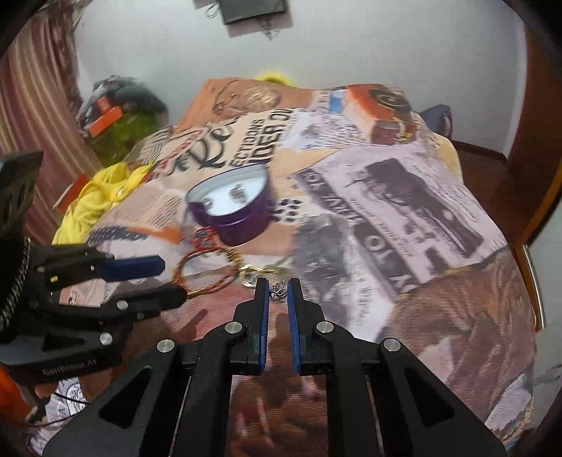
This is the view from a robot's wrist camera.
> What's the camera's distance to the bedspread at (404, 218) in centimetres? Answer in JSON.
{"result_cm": 18.0}
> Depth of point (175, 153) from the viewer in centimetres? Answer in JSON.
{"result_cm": 37.8}
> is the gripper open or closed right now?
looks closed, or nearly so
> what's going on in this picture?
a black robot gripper is reaching over a bed with a patterned cover, where a purple container and some bracelet-like loops are lying, with yellow fabric off to the left.
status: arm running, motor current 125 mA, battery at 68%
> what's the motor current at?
the motor current is 125 mA.
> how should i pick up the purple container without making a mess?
grip it gently by the sides and keep it upright so nothing inside falls out.
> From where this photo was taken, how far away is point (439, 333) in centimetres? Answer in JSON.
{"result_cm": 10.5}
